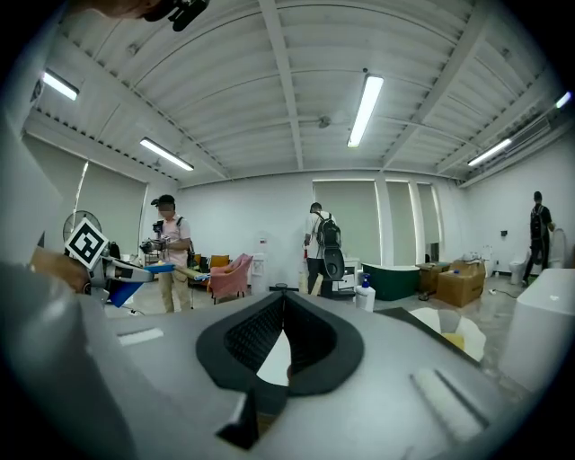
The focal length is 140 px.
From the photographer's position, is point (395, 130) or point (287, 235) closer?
point (395, 130)

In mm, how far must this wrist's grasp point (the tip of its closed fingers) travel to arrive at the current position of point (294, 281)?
2850

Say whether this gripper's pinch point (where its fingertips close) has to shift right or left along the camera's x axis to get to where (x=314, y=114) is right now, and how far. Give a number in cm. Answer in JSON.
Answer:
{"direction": "right", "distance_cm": 41.5}

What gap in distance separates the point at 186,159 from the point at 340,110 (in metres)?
3.05

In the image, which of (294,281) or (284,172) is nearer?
(294,281)

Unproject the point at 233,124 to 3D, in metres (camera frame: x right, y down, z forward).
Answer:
(-0.790, -1.550, 1.693)

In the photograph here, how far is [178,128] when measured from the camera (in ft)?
5.09

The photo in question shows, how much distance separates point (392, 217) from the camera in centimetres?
262.6

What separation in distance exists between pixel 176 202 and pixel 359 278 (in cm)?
525.8

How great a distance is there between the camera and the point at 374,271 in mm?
2017

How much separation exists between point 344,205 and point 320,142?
1.43m

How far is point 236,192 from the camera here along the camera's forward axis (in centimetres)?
322.4

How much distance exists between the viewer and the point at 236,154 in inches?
97.02

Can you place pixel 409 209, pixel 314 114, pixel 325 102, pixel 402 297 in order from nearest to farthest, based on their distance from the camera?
pixel 325 102
pixel 314 114
pixel 402 297
pixel 409 209

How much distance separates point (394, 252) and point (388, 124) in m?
2.52

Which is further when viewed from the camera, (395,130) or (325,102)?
(395,130)

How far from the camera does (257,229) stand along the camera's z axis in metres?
3.01

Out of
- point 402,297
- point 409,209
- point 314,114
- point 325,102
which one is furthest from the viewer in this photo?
point 409,209

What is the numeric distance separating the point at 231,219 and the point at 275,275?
1666 mm

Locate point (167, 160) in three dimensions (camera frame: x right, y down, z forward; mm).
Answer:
(-2658, -1503, 2307)

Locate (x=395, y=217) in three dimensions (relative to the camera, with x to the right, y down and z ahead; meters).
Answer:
(2.523, -0.208, 2.610)

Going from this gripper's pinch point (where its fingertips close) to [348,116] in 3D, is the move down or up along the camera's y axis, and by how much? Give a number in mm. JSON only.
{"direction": "up", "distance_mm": 1493}

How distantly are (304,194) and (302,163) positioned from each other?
66.7 centimetres

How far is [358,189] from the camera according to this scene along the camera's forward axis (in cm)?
286.2

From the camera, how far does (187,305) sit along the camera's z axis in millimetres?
1181

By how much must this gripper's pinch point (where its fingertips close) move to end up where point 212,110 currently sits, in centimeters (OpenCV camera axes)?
(-98.2, -163.9, 126.1)

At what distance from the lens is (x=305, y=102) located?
4.490 ft
